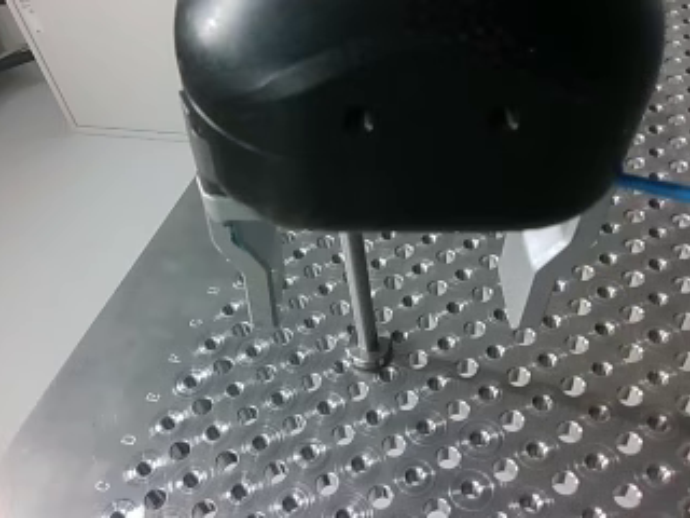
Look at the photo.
Using depth, how far is the point at (x=589, y=387) from the point at (x=475, y=454)? Roughly is fine. Tell me briefly.
=> 5 cm or so.
What depth would a depth sensor at the camera report for the point at (x=484, y=283)? Roughly is fine. Tell me briefly.
=> 29 cm, roughly.
checking depth order, the point at (x=475, y=454) or the point at (x=14, y=171) nearer the camera? Tell me briefly.
=> The point at (x=475, y=454) sits closer.
Tell me how far it is between the point at (x=484, y=283) and the point at (x=14, y=171). Roughly is fine. Tell me briefly.
=> I get 165 cm.
Report the depth value at the point at (x=5, y=98). Roughly is fine. Tell me briefly.
=> Somewhere near 193 cm.
Let me check the distance from the point at (x=5, y=98) to the point at (x=333, y=251). Roughly is fine. Tell me briefly.
=> It's about 194 cm.
Say the depth of the point at (x=589, y=387). Roughly is fine. Tell me briefly.
=> The point at (x=589, y=387) sits about 25 cm away.
